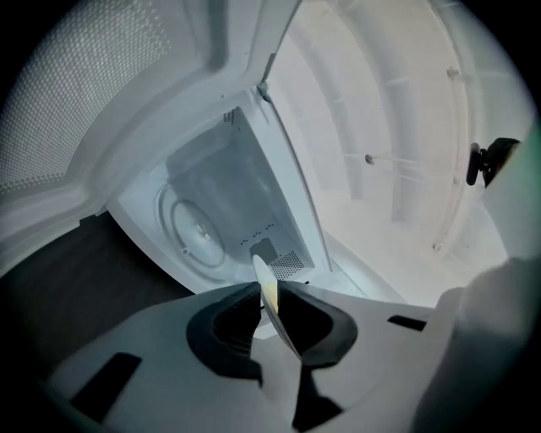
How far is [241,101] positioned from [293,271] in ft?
0.958

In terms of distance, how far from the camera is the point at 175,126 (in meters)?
0.087

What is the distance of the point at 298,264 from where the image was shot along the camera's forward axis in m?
0.263

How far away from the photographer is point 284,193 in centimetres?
16.5

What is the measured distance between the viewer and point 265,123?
12.3 centimetres

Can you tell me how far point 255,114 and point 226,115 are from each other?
3.5 cm

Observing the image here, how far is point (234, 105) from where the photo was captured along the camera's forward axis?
0.351 feet

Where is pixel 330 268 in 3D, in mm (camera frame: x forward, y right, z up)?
(257, 133, -109)

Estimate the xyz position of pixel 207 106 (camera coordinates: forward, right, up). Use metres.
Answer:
(0.088, -0.057, 0.103)

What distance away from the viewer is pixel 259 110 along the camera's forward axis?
0.115 m

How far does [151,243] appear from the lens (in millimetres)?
150

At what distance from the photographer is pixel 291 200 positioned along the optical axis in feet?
0.559

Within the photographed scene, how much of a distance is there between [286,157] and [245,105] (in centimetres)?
7.6

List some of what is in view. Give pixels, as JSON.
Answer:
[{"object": "plate", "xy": [269, 292]}]
